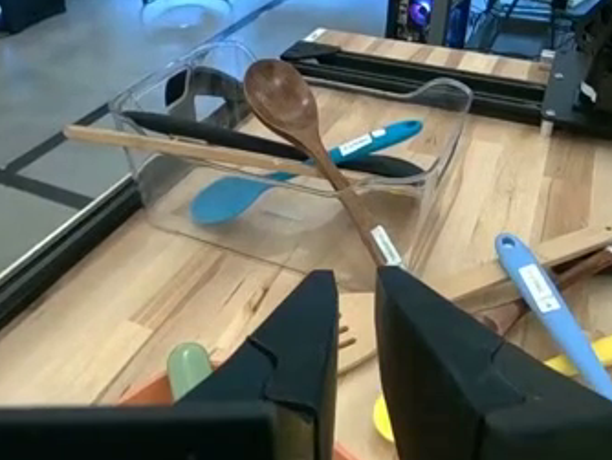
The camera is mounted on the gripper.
Compared with the blue spoon near column 231, row 195, the jaws are further to the right in the image.
the on-screen vertical direction for getting the blue spoon near column 231, row 195 to the wooden spoon near column 279, row 96 is up
